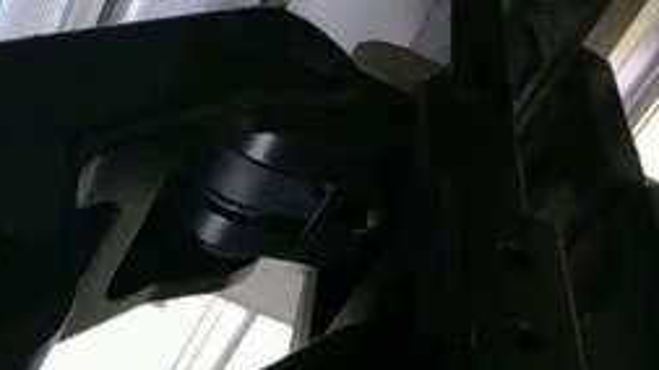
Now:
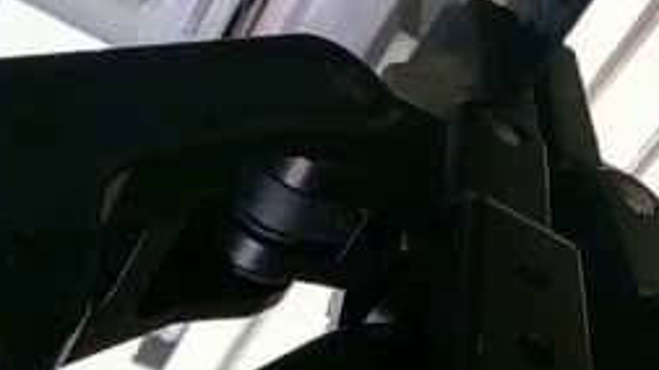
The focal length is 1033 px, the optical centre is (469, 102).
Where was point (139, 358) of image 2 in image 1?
out of view
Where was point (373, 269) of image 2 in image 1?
on the gripper
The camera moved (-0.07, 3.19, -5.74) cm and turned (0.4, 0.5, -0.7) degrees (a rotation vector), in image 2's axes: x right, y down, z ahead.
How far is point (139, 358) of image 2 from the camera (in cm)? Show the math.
In image 1: out of view, so can't triangulate
Depth by eye ≈ 29.4 cm
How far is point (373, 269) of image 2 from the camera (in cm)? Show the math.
In image 1: it moves with the camera, so can't triangulate
Depth by eye ≈ 10.8 cm
